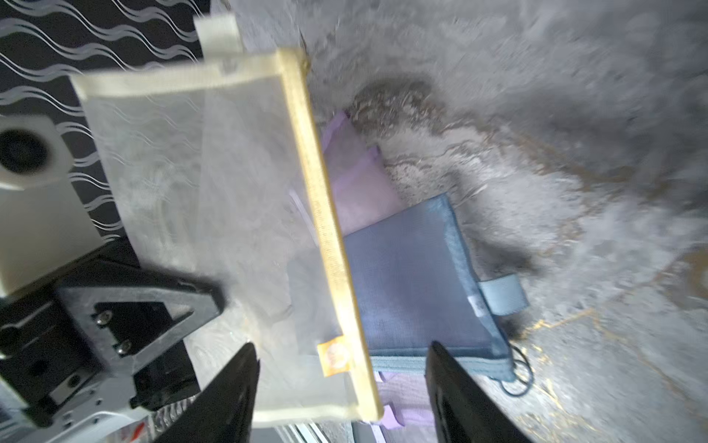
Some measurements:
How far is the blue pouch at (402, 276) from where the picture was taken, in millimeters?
228 mm
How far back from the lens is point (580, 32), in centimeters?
14.4 cm
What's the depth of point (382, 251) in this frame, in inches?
9.5 in
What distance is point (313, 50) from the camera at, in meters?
0.287 m
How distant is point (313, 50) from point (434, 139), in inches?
7.2 in
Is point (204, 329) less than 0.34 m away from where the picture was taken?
yes
